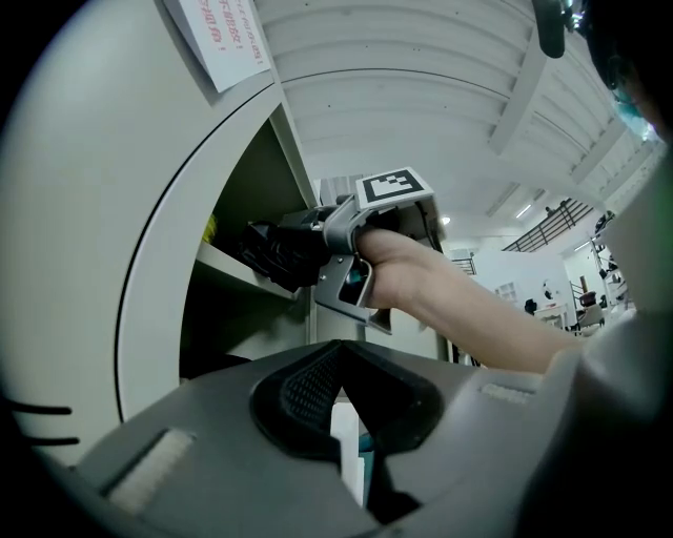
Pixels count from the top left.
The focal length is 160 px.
- I need to know which is nearer the camera, the shelf at pixel (237, 274) or the spot at pixel (273, 207). Reply in plain English.
- Between the shelf at pixel (237, 274) and the spot at pixel (273, 207), the lens is nearest to the shelf at pixel (237, 274).
- I need to know which is nearer the camera, the spot at pixel (228, 261) or the umbrella at pixel (272, 249). Reply in plain English.
- Between the spot at pixel (228, 261) and the umbrella at pixel (272, 249), the lens is nearest to the spot at pixel (228, 261).
- I need to know which is nearer the camera, the spot at pixel (374, 302) or the spot at pixel (346, 152). Reply in plain English.
- Between the spot at pixel (374, 302) and the spot at pixel (346, 152), the lens is nearest to the spot at pixel (374, 302).
